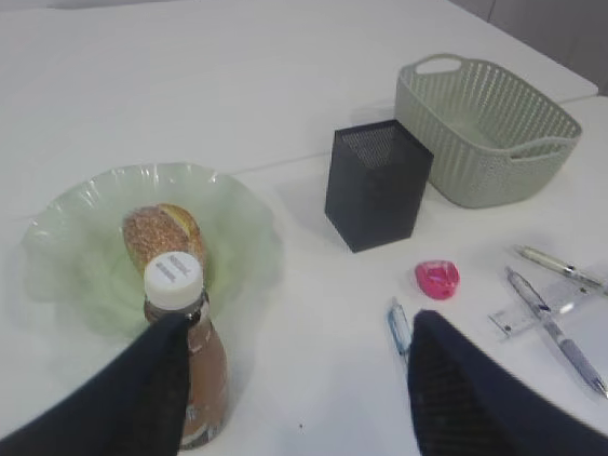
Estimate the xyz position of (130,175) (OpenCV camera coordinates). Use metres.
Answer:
(-0.177, -0.054, 0.537)

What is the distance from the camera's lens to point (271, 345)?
1.509 ft

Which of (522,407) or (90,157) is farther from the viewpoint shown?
(90,157)

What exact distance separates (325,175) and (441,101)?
0.685ft

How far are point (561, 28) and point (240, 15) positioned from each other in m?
0.953

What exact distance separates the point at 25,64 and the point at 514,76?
70.5 cm

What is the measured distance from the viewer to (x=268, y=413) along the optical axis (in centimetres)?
41.5

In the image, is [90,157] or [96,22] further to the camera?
[96,22]

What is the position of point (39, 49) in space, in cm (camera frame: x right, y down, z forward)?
(-42.6, -28.8, 84.2)

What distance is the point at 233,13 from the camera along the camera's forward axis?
1.000 meters

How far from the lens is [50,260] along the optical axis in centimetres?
46.2

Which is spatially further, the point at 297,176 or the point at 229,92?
the point at 229,92

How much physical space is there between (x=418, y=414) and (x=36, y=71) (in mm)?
840

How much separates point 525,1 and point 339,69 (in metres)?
0.831

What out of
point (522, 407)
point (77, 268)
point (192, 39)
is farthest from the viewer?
point (192, 39)

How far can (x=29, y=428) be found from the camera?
75 millimetres

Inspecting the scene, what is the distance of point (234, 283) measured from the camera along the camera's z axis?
1.568 feet

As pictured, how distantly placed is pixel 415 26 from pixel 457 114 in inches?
13.78

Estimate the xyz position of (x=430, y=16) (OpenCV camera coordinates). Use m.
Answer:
(0.248, -0.415, 1.042)

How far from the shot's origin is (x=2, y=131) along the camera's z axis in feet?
2.188

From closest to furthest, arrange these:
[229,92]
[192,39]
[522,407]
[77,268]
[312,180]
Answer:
[522,407]
[77,268]
[312,180]
[229,92]
[192,39]

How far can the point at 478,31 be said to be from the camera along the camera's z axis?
1.002m

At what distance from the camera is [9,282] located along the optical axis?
49.0 centimetres
